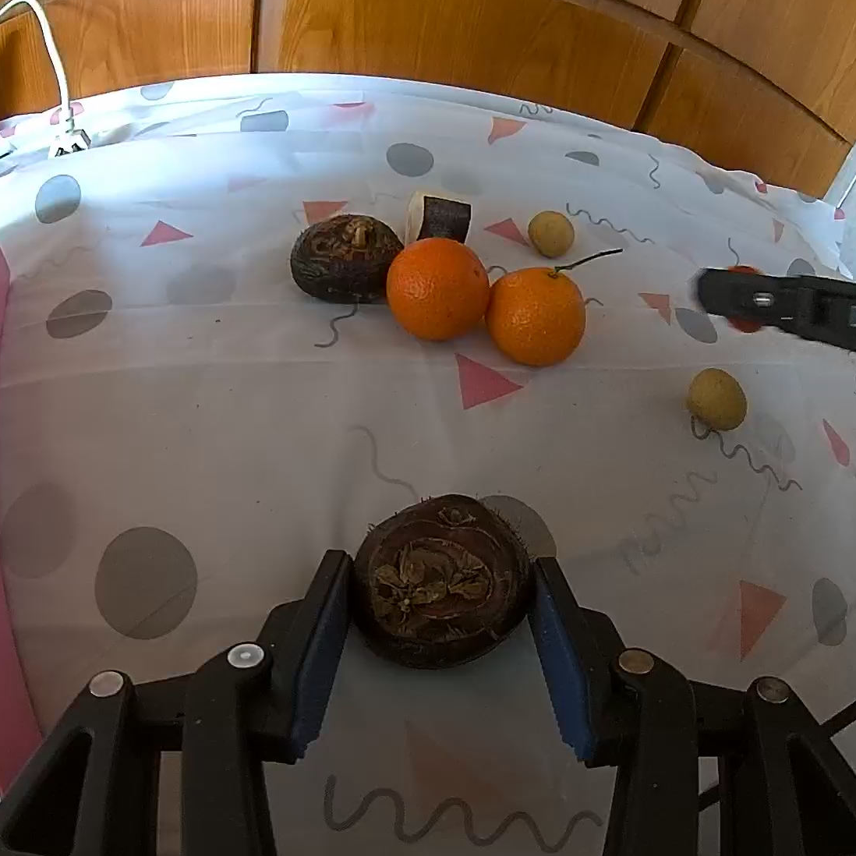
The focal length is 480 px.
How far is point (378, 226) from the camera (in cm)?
17.8
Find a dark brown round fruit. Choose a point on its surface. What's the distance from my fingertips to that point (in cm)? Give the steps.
Where the fingertips would meet: pixel (436, 564), depth ≈ 13.1 cm
Dark brown round fruit: pixel (443, 581), depth ≈ 10.1 cm
Ahead = object depth - fingertip depth = 10.1 - 13.1 = -3.0 cm
Right of the fingertips ≈ 0.2 cm
Down from the fingertips ≈ -0.4 cm
Distance = sqrt(ahead^2 + right^2 + down^2) = sqrt((-3.0)^2 + 0.2^2 + (-0.4)^2) = 3.0 cm
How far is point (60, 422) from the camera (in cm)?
12.1
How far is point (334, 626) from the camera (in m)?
0.093
